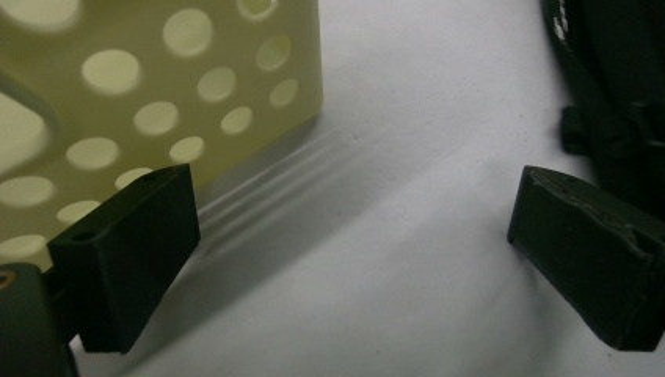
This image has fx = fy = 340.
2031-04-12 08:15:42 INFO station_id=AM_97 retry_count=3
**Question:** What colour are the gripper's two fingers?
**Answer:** The gripper's fingers are black.

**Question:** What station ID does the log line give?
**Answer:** The station ID is AM_97.

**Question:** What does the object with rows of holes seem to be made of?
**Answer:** It seems to be made of plastic.

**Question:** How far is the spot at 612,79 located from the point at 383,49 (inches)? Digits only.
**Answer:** 2.9

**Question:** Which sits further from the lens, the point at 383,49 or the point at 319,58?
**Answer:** point at 383,49

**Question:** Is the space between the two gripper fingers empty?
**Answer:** Yes, nothing is held between the gripper fingers.

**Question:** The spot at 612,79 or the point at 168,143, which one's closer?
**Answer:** point at 168,143

